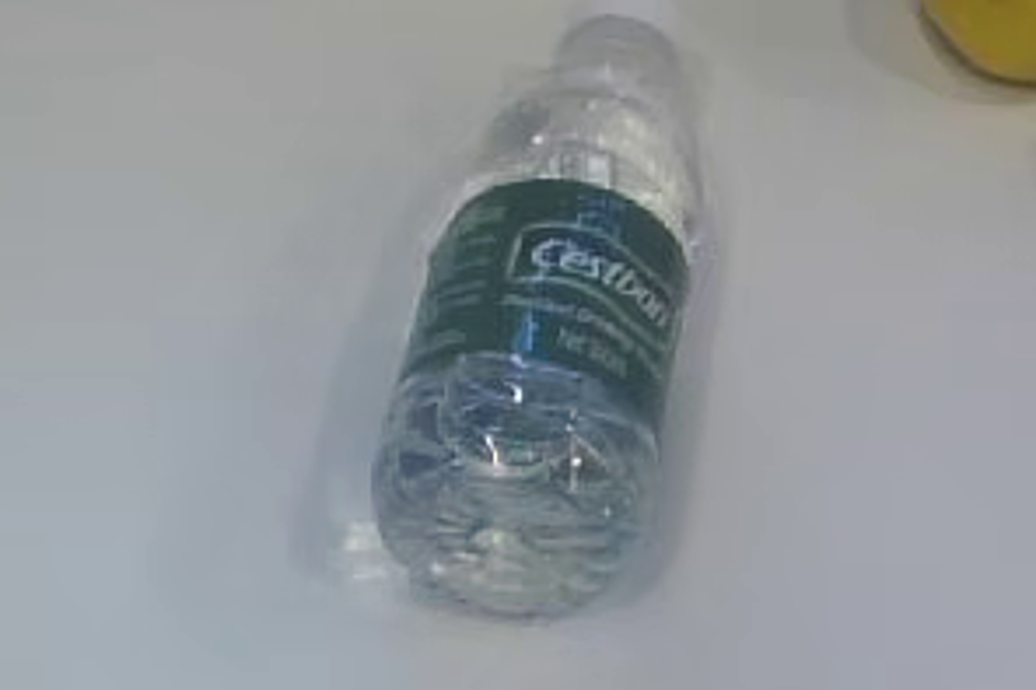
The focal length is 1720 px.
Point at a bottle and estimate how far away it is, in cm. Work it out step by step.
Location: (516, 464)
Endpoints: (428, 266), (678, 334)
Size in the image = sqrt((678 - 428)^2 + (334 - 266)^2) = 259 px
Actual size ≈ 5.8 cm
Depth = focal length * actual size / size in the image = 1720 * 5.8 / 259 = 38.5 cm
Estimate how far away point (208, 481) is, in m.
0.42
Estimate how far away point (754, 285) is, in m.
0.44
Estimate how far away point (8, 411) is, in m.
0.43
